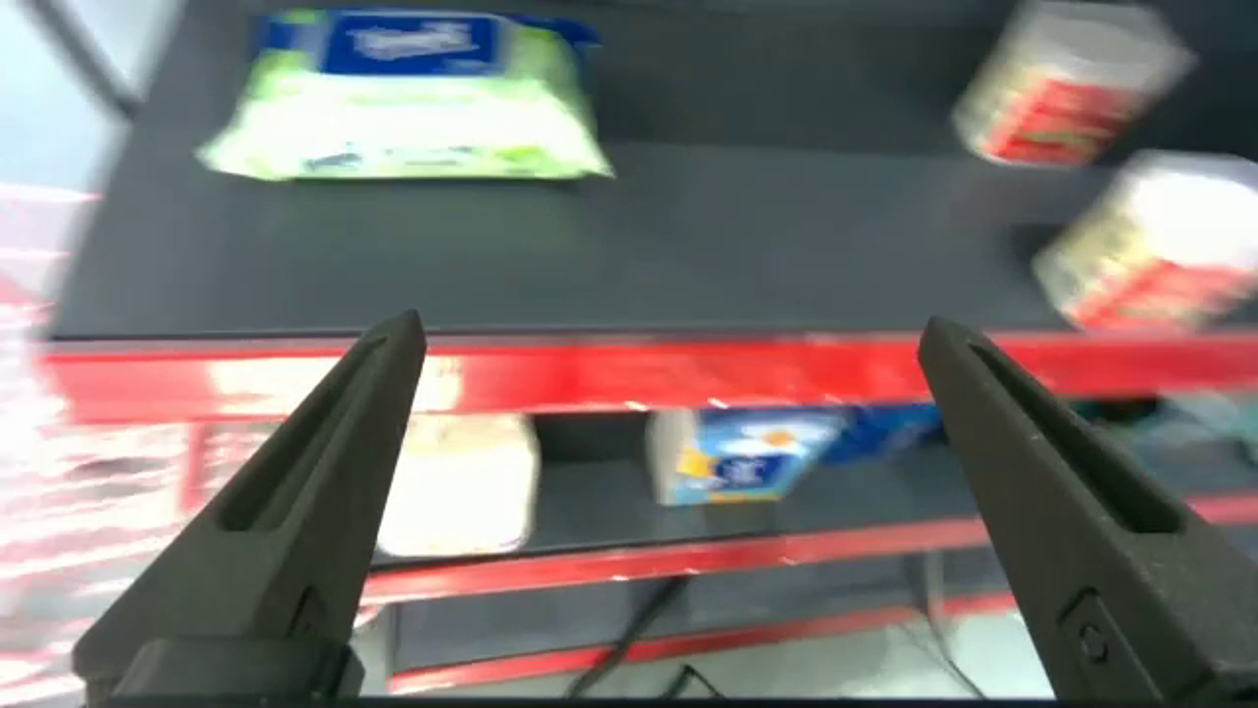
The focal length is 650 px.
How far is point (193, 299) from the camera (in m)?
0.314
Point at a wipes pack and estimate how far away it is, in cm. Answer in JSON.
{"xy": [403, 97], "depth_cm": 33.2}
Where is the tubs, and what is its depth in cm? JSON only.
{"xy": [1160, 248], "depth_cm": 33.6}
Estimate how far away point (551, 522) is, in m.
0.714
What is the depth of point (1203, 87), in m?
0.542
